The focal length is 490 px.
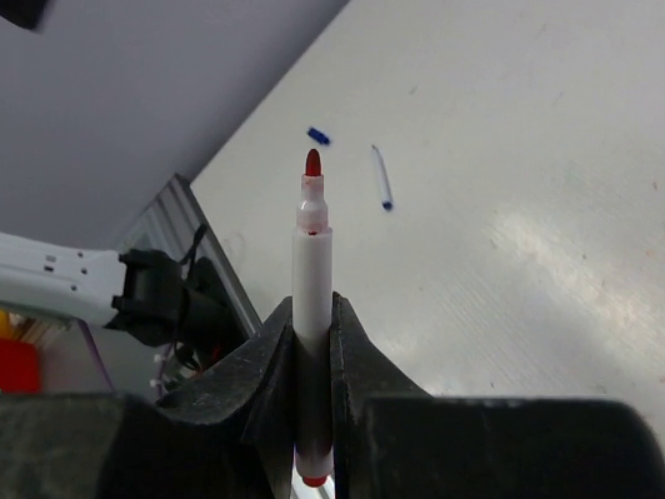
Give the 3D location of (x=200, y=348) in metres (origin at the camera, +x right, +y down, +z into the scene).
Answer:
(-0.154, 0.115, 0.573)

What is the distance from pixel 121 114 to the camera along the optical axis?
0.687 m

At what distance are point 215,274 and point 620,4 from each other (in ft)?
1.733

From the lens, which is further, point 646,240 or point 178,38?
point 178,38

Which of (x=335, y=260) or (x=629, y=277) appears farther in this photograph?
(x=335, y=260)

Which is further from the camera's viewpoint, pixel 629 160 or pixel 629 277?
pixel 629 160

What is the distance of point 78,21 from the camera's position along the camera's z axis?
593 millimetres

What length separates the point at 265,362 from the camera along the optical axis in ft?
0.302

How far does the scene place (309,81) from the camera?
2.246 ft

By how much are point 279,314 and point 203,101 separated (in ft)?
2.227

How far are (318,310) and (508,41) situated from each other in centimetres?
49.8

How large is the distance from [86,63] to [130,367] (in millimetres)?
408

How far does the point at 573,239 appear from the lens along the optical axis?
0.403 metres

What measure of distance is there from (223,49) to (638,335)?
0.622m

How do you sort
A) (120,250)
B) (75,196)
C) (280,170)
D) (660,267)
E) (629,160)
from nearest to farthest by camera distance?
(660,267)
(629,160)
(280,170)
(75,196)
(120,250)

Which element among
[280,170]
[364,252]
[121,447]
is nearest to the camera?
[121,447]

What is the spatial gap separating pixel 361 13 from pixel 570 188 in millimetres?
407

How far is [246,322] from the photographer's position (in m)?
0.577

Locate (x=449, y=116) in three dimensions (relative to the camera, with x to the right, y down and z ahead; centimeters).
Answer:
(12.4, -14.1, 52.1)

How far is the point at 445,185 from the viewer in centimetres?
49.3

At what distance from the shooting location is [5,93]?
60.1cm

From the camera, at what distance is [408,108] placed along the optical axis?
1.837ft

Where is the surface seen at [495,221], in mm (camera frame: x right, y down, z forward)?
(149, -25, 448)
